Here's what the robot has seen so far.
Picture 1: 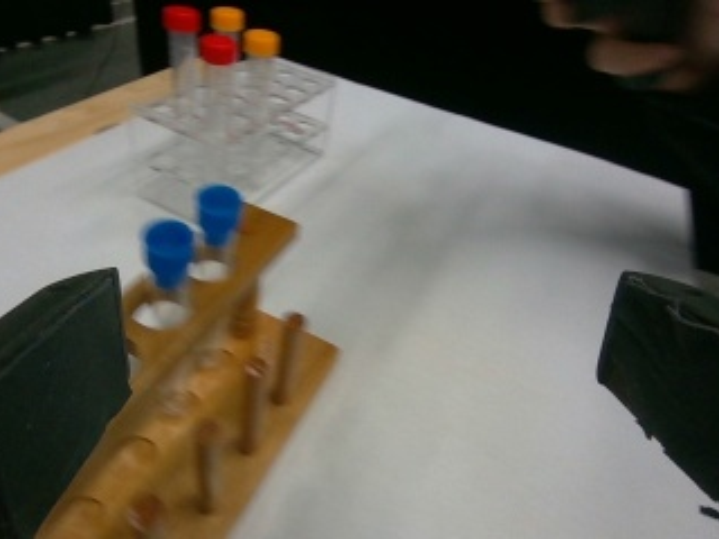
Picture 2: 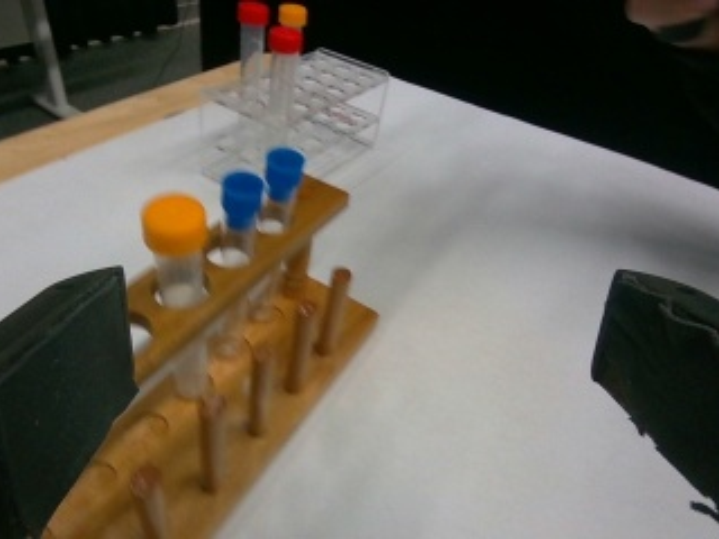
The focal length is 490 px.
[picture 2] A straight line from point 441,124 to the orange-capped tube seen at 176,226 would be 447mm long.
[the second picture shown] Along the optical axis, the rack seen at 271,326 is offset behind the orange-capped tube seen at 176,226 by 120mm.
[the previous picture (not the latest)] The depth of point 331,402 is 257mm.
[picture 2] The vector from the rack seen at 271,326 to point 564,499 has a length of 170mm.
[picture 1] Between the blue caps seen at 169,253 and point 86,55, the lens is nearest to the blue caps seen at 169,253.
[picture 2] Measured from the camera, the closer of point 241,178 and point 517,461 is point 241,178.
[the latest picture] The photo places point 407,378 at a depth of 279mm.
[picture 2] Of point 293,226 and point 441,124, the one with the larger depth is point 441,124.
